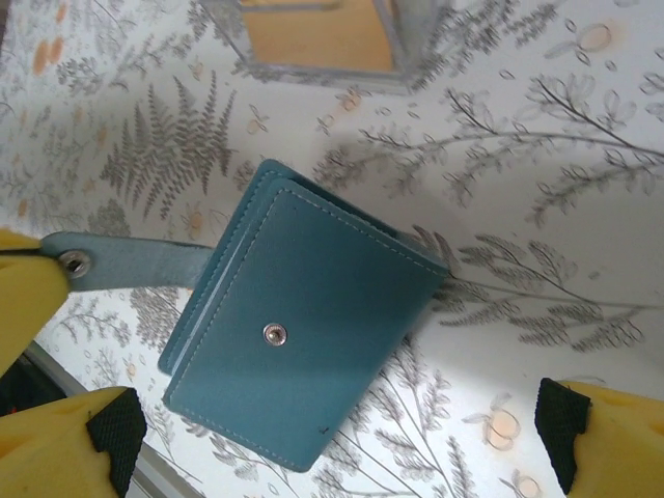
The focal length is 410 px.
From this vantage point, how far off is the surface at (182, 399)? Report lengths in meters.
Depth: 0.153 meters.
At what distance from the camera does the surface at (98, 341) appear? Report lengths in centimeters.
Roughly 30.0 centimeters.
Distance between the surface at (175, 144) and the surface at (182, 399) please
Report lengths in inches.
It comes to 6.9 inches.
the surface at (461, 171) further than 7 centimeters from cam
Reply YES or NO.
YES
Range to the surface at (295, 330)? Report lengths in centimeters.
Its depth is about 14.6 centimeters.
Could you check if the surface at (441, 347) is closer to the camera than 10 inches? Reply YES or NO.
YES
